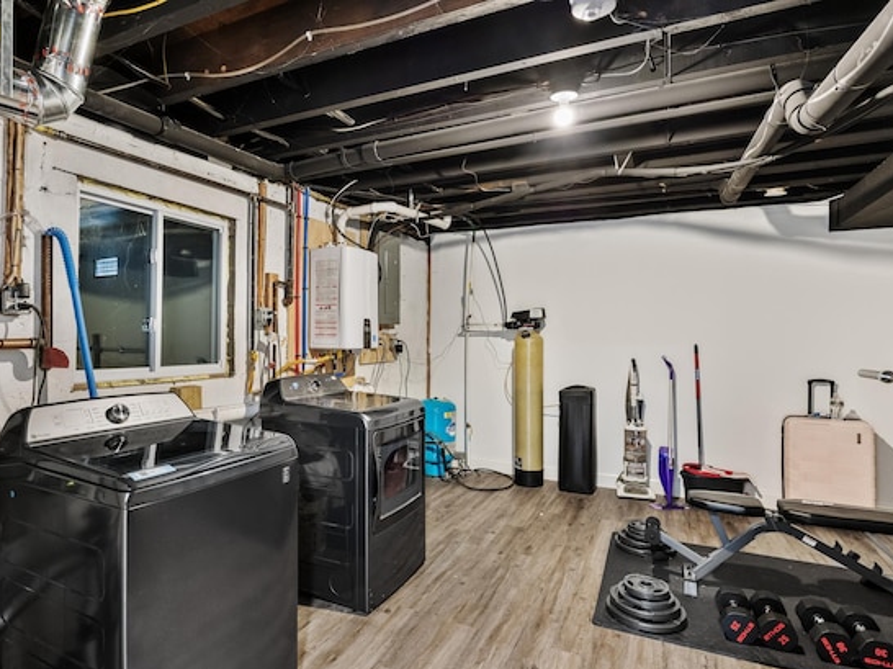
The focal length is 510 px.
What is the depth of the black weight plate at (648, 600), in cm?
257.1
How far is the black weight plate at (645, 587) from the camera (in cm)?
264.8
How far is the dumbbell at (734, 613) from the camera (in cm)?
240.6
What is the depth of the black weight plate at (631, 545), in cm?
338.5
